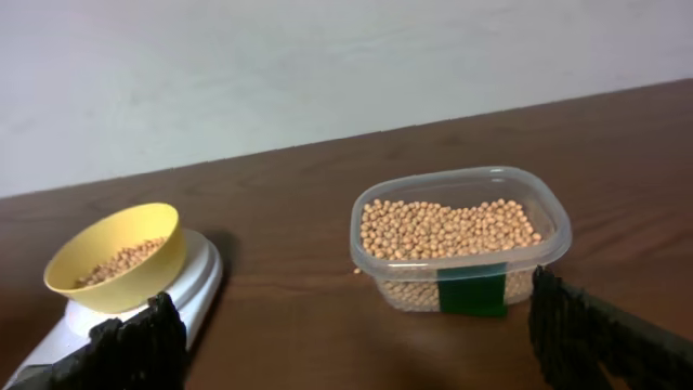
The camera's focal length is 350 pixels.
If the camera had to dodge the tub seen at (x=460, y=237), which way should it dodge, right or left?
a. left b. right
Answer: a. left
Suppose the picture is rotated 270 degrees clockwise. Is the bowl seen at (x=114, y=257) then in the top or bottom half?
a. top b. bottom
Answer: b. bottom
